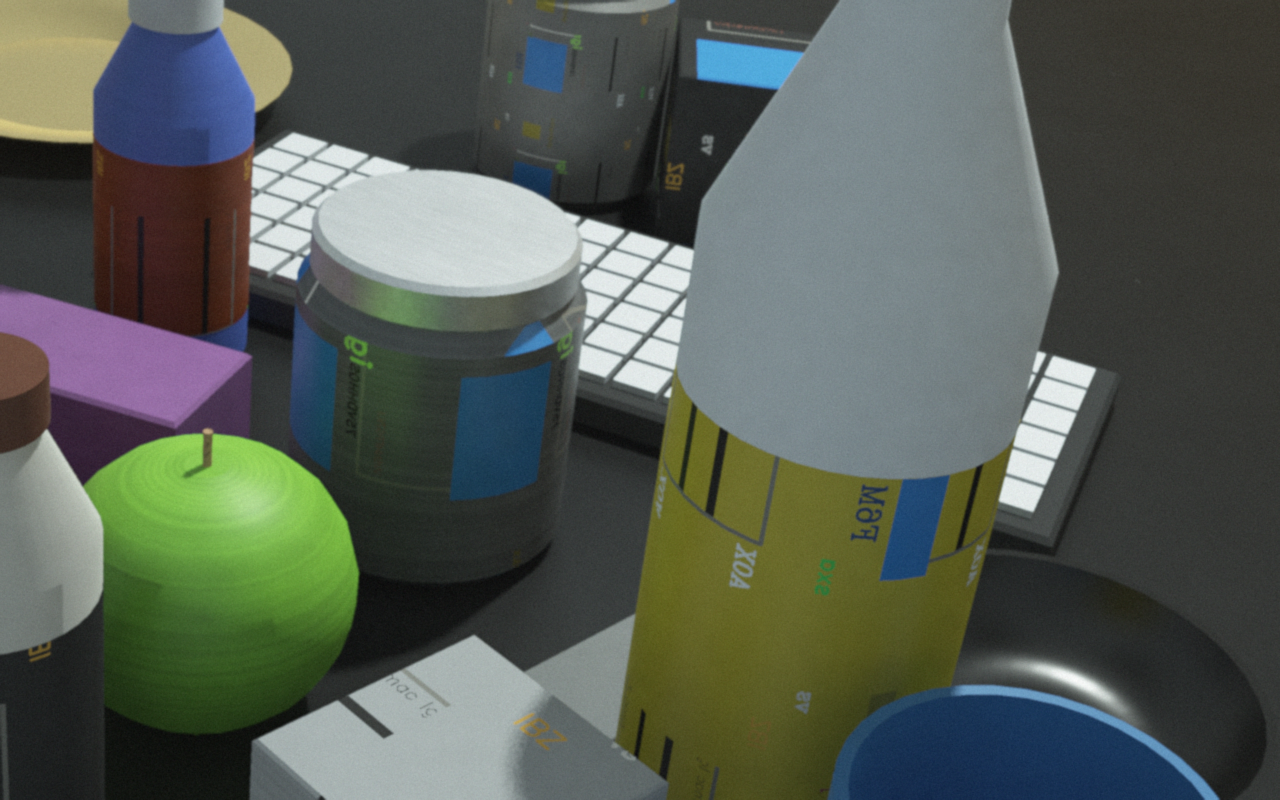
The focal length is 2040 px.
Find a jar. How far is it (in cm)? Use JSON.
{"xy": [438, 371], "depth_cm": 56.8}
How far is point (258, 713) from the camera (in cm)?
52.4
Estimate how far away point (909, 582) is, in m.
0.43
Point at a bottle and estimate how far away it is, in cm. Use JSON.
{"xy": [174, 175], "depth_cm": 66.0}
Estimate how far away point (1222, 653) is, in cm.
59.1
